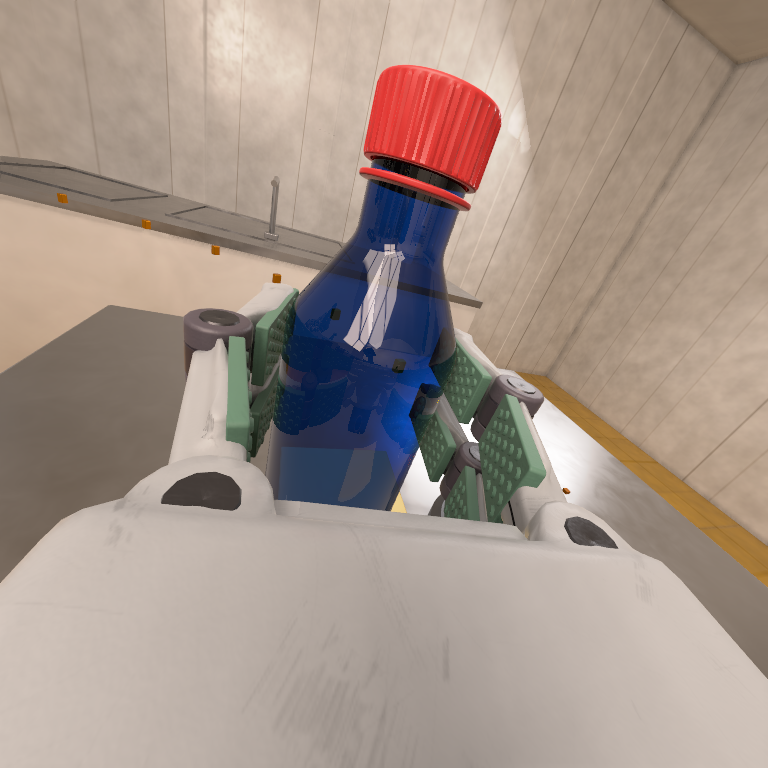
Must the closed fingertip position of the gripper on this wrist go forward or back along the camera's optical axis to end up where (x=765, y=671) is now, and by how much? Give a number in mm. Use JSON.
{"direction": "forward", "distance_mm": 219}

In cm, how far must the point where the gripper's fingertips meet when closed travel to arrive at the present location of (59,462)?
40.3

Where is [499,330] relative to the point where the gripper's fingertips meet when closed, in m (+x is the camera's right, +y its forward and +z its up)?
(1.282, 3.233, 0.586)

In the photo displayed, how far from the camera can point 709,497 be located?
235.8cm

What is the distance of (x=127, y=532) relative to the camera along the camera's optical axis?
29mm

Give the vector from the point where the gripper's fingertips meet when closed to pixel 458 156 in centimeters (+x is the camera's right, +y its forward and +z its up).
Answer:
(2.8, -5.1, 5.5)

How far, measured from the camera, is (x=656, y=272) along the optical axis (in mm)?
2871

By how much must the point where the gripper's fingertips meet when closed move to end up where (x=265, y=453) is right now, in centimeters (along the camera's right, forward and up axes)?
(-15.3, 28.9, -9.9)

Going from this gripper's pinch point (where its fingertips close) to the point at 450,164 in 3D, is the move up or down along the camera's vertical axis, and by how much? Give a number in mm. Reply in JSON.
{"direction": "up", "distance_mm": 53}

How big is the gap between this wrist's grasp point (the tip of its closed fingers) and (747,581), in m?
0.725

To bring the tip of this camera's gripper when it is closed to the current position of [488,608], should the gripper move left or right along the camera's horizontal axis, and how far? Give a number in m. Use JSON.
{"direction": "right", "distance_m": 0.020}

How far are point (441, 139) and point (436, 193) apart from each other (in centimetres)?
1.1

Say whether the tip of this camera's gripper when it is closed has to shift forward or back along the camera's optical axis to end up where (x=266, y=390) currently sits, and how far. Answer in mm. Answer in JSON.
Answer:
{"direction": "back", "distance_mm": 19}

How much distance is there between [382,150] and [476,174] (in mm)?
27

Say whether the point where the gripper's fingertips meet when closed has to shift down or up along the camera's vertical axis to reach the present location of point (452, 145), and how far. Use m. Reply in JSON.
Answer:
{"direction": "up", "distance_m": 0.056}

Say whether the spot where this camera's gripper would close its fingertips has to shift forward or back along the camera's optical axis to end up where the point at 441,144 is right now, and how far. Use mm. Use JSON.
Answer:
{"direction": "back", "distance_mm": 53}

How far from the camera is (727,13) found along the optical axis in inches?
83.26

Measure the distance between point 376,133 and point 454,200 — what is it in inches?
1.05

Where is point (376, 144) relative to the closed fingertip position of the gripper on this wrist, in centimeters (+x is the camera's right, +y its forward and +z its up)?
(0.7, -4.8, 6.0)

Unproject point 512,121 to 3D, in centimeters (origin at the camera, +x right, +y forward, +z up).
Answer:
(99.0, 235.0, 202.3)
